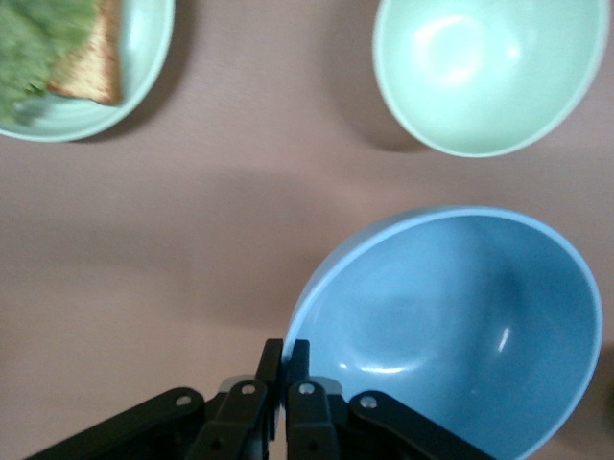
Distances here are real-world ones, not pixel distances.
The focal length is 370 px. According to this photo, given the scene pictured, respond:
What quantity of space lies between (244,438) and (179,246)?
246 millimetres

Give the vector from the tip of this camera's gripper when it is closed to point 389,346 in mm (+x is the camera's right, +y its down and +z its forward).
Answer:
(52, -3, 30)

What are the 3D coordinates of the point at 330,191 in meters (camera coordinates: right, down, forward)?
(0.016, -0.035, 0.300)

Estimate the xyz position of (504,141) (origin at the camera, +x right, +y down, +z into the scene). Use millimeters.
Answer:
(130, -62, 248)

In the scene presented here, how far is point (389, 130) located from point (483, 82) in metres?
0.07

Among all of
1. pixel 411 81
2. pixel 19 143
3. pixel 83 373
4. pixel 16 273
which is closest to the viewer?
pixel 411 81

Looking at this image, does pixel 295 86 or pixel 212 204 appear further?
pixel 212 204

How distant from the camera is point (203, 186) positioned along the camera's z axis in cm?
30.0

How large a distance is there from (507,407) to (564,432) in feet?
0.93

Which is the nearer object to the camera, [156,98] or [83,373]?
[156,98]

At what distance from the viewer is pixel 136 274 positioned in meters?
0.32

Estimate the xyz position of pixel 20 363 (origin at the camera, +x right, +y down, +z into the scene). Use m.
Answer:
(-0.275, 0.123, 0.350)

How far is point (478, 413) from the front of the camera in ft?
0.58

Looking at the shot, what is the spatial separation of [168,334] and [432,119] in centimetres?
28.8

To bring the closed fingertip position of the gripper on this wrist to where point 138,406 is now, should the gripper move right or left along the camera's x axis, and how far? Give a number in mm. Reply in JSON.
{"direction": "left", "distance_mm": 40}

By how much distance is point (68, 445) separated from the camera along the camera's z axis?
92 mm

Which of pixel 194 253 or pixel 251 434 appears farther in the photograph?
pixel 194 253

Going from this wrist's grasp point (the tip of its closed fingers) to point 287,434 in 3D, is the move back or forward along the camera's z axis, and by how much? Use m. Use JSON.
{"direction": "back", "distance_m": 0.072}

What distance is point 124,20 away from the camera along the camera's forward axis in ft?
0.84

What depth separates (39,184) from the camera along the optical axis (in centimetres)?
30.0

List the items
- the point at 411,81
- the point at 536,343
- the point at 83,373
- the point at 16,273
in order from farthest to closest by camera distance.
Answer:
1. the point at 83,373
2. the point at 16,273
3. the point at 411,81
4. the point at 536,343

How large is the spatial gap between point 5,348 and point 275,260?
0.27 metres

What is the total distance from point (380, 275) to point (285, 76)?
6.90 inches

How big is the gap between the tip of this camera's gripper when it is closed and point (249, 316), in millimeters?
174

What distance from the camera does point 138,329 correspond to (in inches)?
13.28

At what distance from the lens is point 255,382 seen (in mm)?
124

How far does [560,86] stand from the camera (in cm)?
23.8
